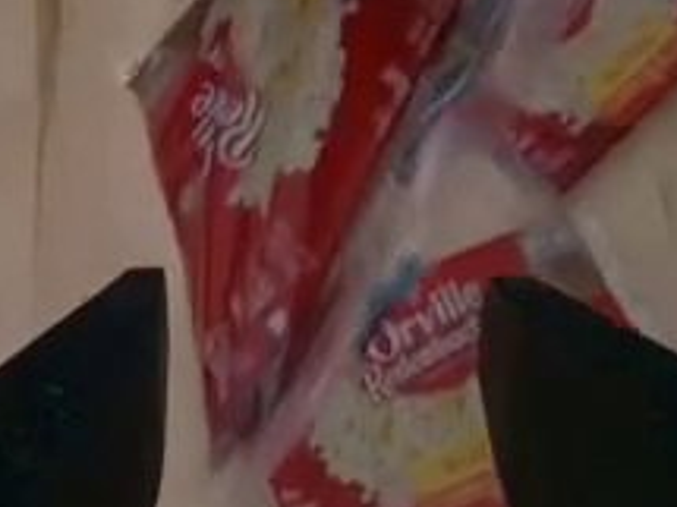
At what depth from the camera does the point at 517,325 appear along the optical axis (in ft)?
0.317

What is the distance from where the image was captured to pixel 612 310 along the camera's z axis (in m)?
0.429

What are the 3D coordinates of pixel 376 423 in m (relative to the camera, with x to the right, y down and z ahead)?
(0.013, 0.064, 0.399)

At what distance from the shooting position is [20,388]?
2.98 inches

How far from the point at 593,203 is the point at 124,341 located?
40.2 centimetres

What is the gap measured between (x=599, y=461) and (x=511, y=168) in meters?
0.389

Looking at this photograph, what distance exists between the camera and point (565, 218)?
1.461 feet

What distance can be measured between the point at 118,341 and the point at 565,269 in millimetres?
364

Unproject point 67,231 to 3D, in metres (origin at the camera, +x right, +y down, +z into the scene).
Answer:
(-0.120, -0.010, 0.445)

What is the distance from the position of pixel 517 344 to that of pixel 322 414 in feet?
1.007

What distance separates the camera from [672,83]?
0.482 metres

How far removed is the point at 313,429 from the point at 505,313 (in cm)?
30.1

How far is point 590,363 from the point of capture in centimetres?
8.5

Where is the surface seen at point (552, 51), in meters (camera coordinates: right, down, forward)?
(0.100, -0.096, 0.484)

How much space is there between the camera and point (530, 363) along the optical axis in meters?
0.095

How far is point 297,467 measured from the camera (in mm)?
390

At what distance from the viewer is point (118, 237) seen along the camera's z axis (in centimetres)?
44.5
